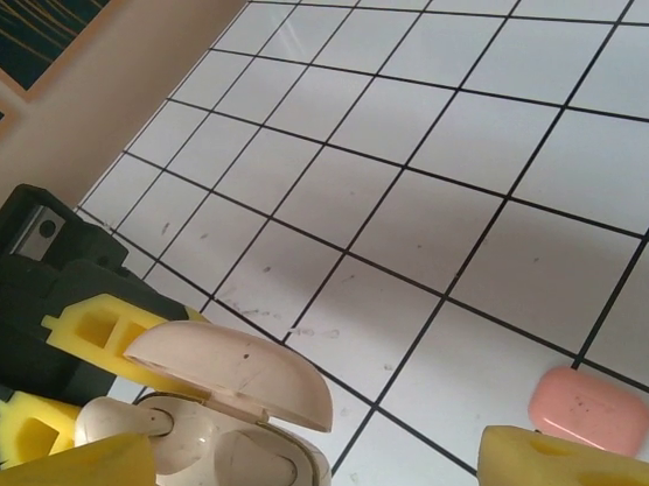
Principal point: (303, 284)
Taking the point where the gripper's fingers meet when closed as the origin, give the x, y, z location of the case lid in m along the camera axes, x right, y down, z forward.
-0.014, -0.013, 0.013

